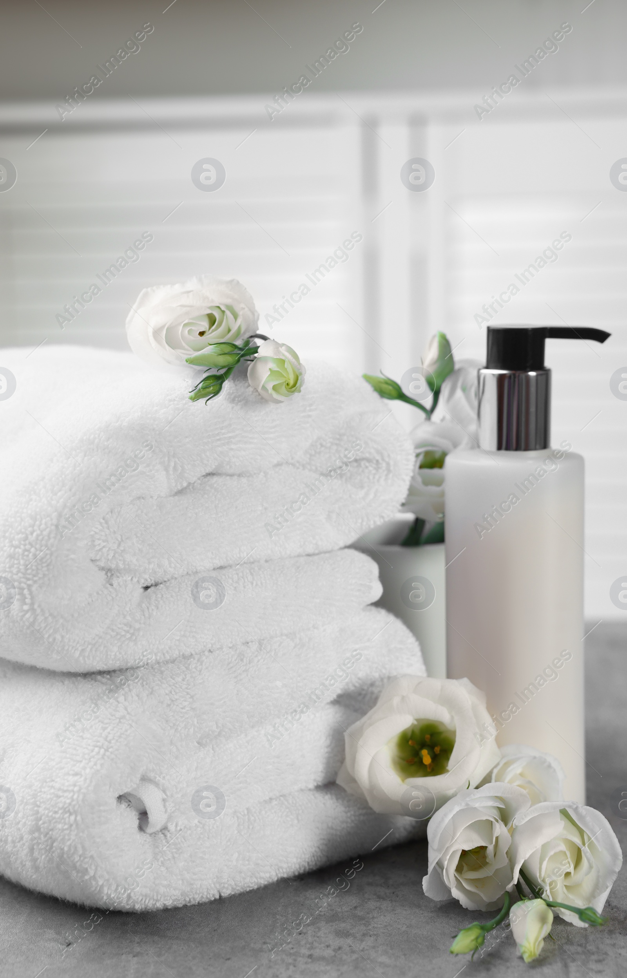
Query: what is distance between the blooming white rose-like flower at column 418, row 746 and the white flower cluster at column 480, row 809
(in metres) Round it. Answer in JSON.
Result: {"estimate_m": 0.05}
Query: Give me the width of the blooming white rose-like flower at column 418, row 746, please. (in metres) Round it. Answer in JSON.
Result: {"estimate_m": 0.06}
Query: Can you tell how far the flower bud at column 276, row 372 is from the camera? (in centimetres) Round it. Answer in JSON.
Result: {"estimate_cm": 47}
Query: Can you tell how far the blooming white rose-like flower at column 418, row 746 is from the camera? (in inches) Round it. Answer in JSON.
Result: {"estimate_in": 20}
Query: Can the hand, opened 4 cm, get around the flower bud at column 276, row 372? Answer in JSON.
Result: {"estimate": true}
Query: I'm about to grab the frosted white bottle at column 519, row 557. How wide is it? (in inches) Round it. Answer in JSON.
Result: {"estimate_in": 2}
